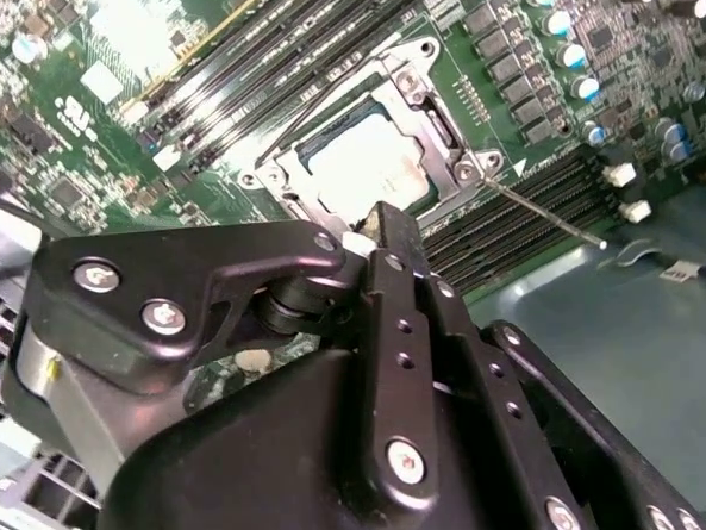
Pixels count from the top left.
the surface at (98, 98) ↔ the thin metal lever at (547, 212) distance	20.4 cm
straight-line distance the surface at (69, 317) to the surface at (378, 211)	10.8 cm
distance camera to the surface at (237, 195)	21.9 cm
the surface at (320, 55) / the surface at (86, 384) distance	15.5 cm
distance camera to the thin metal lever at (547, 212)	21.8 cm
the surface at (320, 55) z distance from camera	18.5 cm
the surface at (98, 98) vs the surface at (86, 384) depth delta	12.7 cm
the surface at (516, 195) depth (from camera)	21.5 cm
